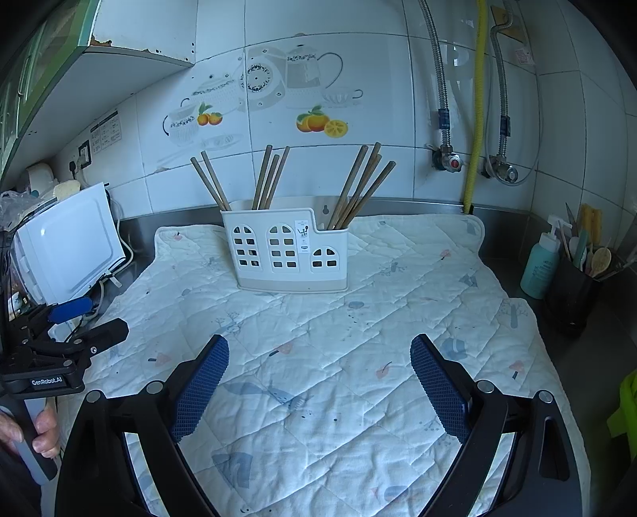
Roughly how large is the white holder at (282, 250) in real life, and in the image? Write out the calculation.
Real size ≈ 18.7 cm
Edge pixels: (229, 247), (347, 243)
Size in the image = sqrt((347 - 229)^2 + (247 - 243)^2) = 118 px
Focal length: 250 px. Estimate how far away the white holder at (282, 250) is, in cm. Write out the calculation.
Depth = focal length * real size / size in the image = 250 * 18.7 / 118 = 39.6 cm
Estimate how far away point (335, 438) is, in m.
0.191
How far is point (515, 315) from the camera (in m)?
0.277
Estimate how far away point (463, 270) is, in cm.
42.1
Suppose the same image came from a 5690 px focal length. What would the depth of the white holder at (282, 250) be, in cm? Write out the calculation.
Depth = focal length * real size / size in the image = 5690 * 18.7 / 118 = 901.7 cm
